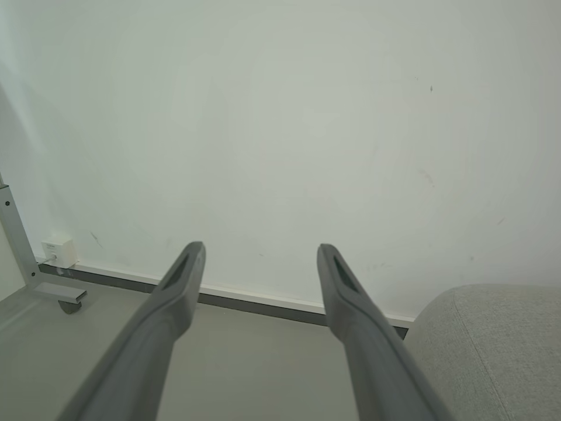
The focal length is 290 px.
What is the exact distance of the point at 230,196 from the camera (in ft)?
2.31

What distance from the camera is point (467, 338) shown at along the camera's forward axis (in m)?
0.33

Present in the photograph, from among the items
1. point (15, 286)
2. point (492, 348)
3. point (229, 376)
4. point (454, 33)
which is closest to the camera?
point (492, 348)

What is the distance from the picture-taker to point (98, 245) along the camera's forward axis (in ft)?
2.83

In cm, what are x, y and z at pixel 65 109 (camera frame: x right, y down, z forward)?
(-55.9, -26.5, 71.9)

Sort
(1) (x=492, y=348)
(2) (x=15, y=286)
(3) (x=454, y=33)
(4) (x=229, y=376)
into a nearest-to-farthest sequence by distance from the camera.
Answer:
(1) (x=492, y=348) → (3) (x=454, y=33) → (4) (x=229, y=376) → (2) (x=15, y=286)

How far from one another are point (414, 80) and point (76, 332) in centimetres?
99.4

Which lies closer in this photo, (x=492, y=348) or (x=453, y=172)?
(x=492, y=348)

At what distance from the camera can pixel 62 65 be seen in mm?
679

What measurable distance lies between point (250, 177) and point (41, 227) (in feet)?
2.54

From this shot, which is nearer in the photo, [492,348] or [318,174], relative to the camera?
[492,348]

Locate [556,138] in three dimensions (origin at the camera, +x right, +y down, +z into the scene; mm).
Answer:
(487, -128, 520)

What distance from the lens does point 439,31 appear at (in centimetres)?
50.9

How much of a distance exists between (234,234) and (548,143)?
26.14 inches

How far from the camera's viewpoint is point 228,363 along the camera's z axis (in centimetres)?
64.7

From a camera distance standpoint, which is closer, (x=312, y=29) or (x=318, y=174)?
(x=312, y=29)

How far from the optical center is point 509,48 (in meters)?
0.49

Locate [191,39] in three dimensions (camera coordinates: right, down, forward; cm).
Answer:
(-18.4, -35.1, 59.9)

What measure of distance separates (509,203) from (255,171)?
522 millimetres

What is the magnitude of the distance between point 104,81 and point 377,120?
626 millimetres

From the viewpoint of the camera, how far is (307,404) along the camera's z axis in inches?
22.06

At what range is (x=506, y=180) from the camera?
0.56 metres

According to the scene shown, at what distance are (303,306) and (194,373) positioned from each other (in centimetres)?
31.7
